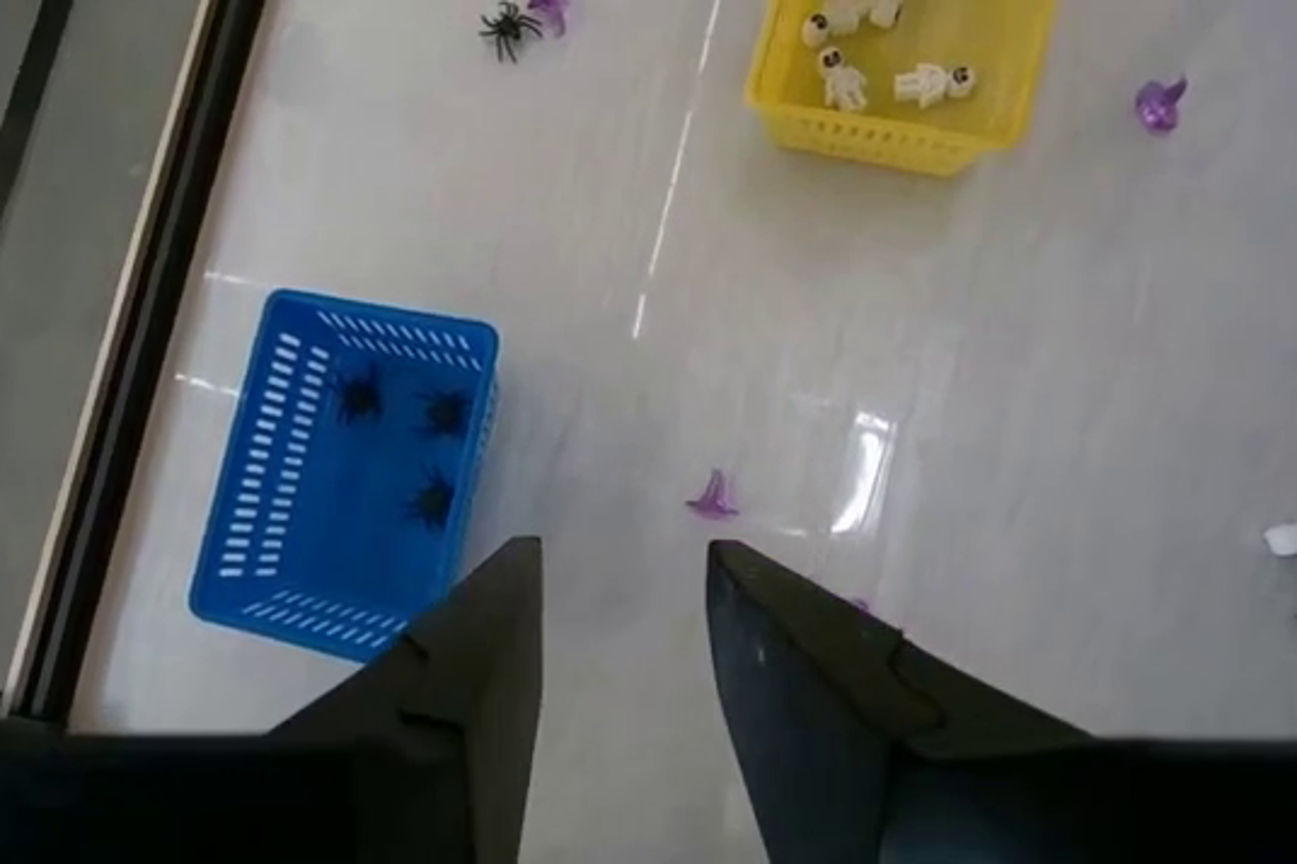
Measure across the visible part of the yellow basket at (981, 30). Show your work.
Physical size ≈ 11.3 cm
Opposite edges: (748, 84), (1034, 84)
Size in pixels = 1034 - 748 = 286 px
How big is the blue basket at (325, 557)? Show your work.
Physical size ≈ 15.1 cm
Opposite edges: (307, 645), (391, 309)
Size in pixels = √((391 - 307)² + (645 - 309)²) = 346 px
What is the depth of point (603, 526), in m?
0.38
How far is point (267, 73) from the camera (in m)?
0.44
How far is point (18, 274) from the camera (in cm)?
145.6
